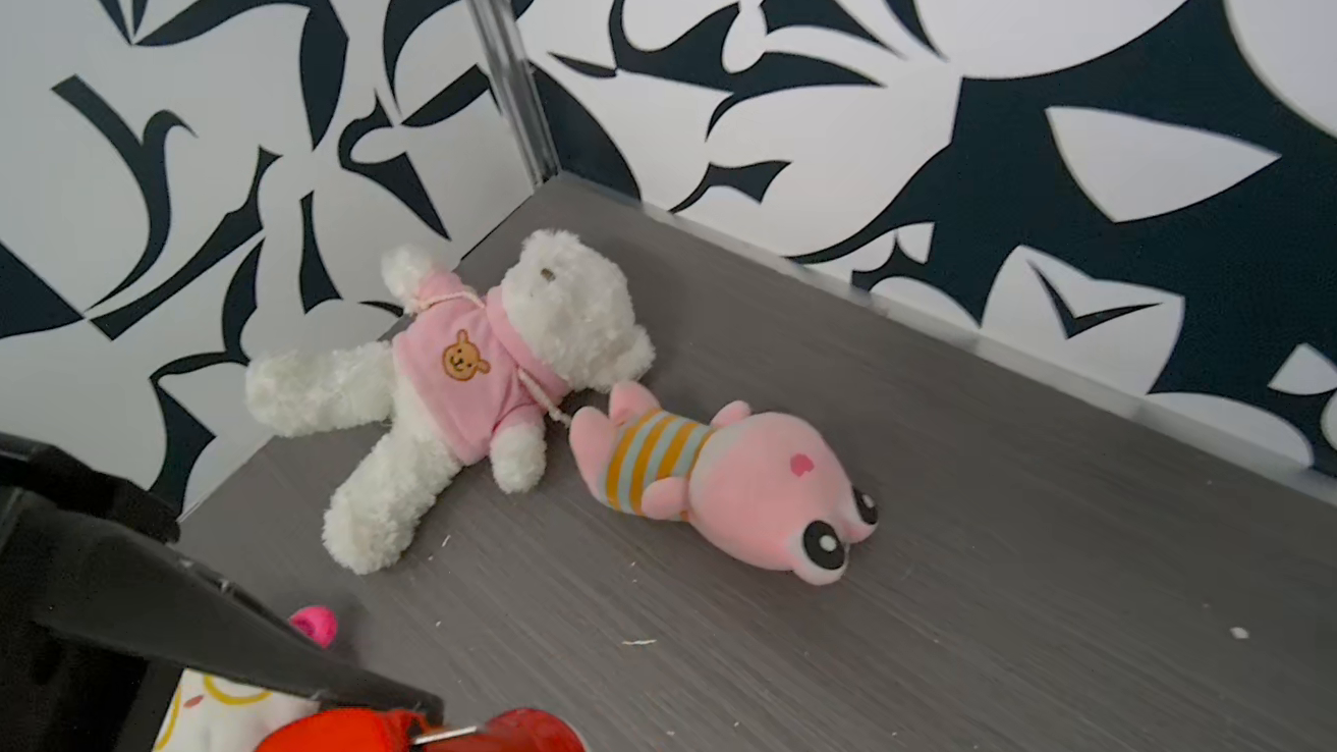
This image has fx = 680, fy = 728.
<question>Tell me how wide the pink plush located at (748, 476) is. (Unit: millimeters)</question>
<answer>84mm</answer>
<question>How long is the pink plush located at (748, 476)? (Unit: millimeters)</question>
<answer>214mm</answer>
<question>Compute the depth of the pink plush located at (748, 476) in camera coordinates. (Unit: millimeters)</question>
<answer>425mm</answer>
